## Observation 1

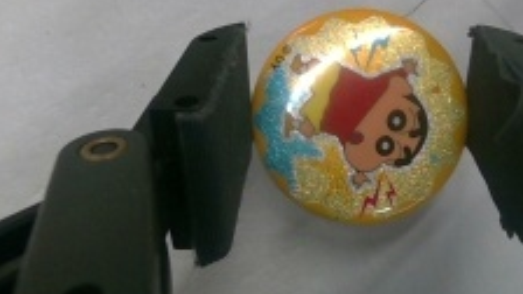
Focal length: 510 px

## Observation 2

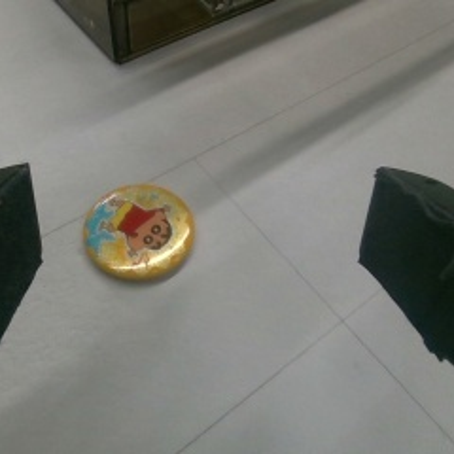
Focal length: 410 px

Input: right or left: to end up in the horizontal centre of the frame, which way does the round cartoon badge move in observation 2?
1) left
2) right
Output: 2
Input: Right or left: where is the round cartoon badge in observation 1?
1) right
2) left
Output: 1
